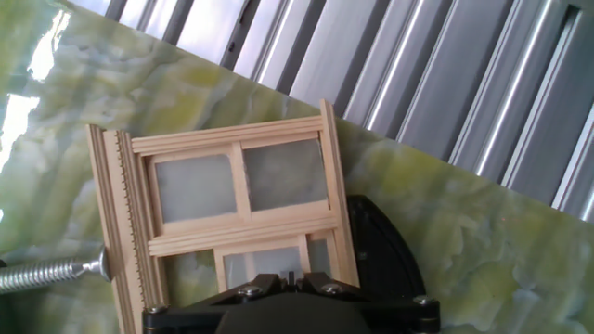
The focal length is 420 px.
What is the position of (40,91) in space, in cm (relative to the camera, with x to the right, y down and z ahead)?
(-16.6, -4.6, 26.9)

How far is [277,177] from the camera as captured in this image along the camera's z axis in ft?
0.890

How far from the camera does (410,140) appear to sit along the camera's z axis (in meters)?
0.279

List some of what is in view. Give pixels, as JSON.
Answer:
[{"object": "window", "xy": [240, 186]}]

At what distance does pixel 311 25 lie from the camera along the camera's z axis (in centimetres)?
27.6

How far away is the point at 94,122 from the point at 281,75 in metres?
0.124

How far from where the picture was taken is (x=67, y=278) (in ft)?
0.822

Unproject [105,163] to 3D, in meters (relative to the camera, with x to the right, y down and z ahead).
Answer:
(-0.116, 0.000, 0.250)

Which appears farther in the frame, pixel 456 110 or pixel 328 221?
pixel 456 110

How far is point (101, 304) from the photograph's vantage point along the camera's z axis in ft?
0.900

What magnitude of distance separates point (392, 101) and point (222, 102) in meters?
0.112

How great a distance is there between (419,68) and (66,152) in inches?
9.32

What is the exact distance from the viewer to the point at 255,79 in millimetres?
276

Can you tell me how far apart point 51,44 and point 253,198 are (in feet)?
0.531

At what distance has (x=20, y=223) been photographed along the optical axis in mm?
271

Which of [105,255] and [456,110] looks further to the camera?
[456,110]

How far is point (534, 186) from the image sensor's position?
0.928 feet
